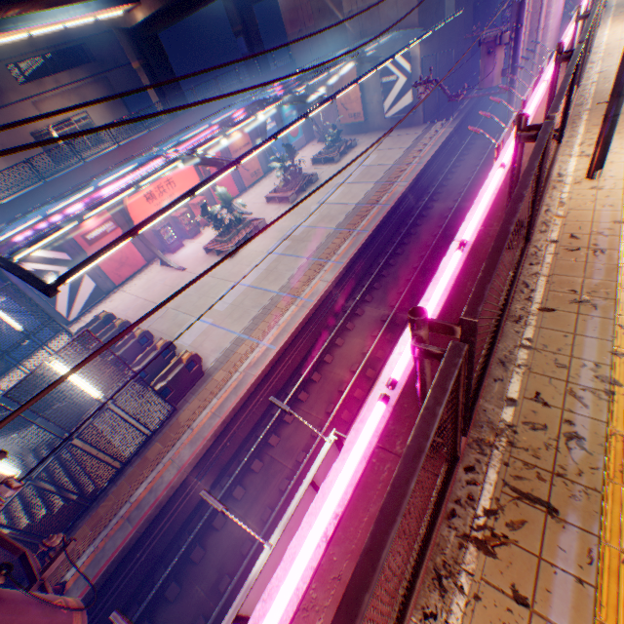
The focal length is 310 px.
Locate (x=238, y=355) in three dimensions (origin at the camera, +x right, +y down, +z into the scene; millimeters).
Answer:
(-3242, 1911, 13742)

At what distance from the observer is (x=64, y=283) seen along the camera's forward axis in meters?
7.93

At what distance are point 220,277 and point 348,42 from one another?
24.0 m

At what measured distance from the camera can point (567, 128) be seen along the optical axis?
7117 mm

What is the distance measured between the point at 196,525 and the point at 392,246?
16102 millimetres

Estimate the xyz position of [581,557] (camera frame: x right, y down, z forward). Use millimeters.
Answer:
(2029, 1845, 2348)

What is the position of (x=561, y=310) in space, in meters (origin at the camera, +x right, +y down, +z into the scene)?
(3.10, -0.02, 3.88)

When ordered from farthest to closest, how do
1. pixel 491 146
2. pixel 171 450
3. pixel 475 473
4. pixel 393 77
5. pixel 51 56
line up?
pixel 51 56 > pixel 393 77 > pixel 491 146 > pixel 171 450 > pixel 475 473

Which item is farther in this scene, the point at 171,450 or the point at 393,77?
the point at 393,77

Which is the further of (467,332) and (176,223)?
(176,223)

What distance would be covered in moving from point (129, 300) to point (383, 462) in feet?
71.7

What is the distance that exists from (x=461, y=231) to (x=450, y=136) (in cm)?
2587

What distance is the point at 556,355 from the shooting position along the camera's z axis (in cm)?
350

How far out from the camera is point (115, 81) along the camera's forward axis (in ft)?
119

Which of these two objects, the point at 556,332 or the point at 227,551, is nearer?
the point at 556,332

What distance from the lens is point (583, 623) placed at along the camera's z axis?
2125mm

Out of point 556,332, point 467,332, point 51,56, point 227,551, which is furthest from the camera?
point 51,56

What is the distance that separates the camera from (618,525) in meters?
2.41

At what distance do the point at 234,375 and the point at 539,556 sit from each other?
11.7 meters

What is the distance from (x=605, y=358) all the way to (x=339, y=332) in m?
11.5

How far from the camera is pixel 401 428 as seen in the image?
2393mm

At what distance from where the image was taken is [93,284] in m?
20.3

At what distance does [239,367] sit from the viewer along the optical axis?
13.2m
